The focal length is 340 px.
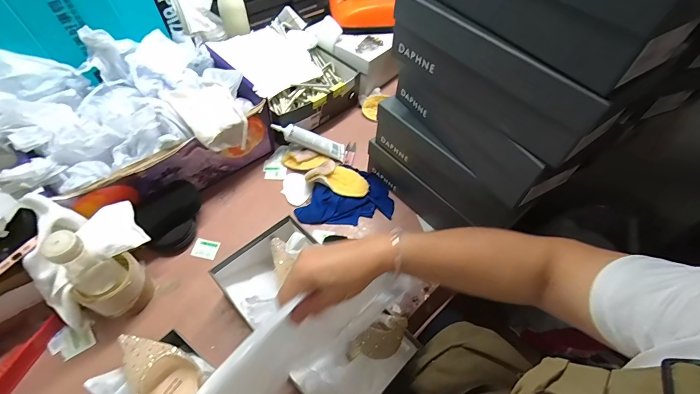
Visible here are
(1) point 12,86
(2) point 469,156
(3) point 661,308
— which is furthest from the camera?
(1) point 12,86

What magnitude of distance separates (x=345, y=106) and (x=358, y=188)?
0.279 m

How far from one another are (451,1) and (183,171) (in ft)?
1.717

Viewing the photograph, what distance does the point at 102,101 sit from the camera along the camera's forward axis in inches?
24.42

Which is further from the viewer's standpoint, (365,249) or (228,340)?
(228,340)

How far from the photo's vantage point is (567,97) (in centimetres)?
33.9

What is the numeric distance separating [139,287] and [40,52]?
46.5 cm

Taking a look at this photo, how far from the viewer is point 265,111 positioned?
68.2 centimetres

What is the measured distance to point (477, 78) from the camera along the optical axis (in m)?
0.405

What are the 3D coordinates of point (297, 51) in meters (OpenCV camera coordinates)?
(-0.134, -0.373, 0.860)

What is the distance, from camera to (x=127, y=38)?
26.11 inches

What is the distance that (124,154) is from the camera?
1.840ft

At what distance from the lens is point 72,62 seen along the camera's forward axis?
2.075ft

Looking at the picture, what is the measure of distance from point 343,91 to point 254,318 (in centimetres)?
55.2

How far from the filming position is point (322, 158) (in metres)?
0.746

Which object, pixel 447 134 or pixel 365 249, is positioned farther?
pixel 447 134

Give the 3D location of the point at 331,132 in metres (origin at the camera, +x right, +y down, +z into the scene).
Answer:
(-0.047, -0.163, 0.843)

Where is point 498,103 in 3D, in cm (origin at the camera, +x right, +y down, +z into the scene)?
(17.7, -11.1, 39.9)

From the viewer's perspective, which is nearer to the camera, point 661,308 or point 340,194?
point 661,308

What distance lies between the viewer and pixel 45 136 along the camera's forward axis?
0.540 m

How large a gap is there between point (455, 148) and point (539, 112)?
158 millimetres

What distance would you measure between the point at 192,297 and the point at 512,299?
50.7 centimetres

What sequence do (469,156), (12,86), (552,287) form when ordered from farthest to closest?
(12,86), (469,156), (552,287)
